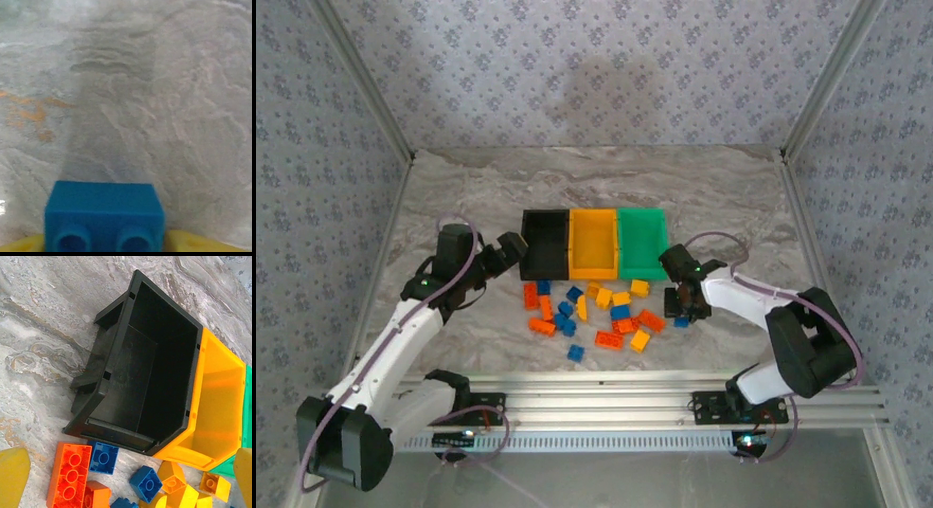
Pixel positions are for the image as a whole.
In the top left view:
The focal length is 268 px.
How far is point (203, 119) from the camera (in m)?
0.08
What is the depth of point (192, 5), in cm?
7.4
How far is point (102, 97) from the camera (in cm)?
8.0
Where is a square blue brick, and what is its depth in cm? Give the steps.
Pixel: (104, 215)
Edges: (45, 244), (162, 244)
Size in pixels = 162 - 45 = 117 px
Actual size ~ 3.2 cm
Distance = focal length * actual size / size in pixels = 268 * 3.2 / 117 = 7.3 cm
